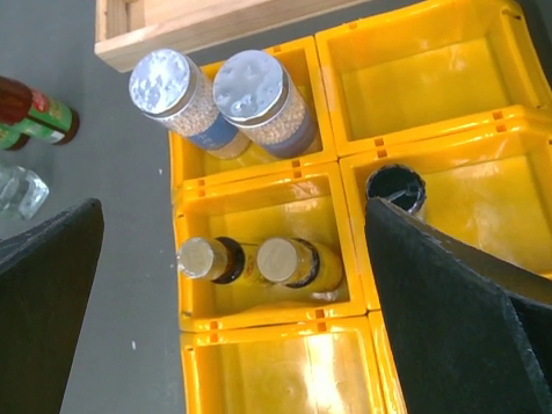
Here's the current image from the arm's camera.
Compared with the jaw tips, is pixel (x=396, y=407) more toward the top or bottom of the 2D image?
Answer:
bottom
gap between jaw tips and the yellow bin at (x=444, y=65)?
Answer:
14.3 inches
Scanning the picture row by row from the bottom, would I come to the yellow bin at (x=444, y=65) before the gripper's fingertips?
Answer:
no
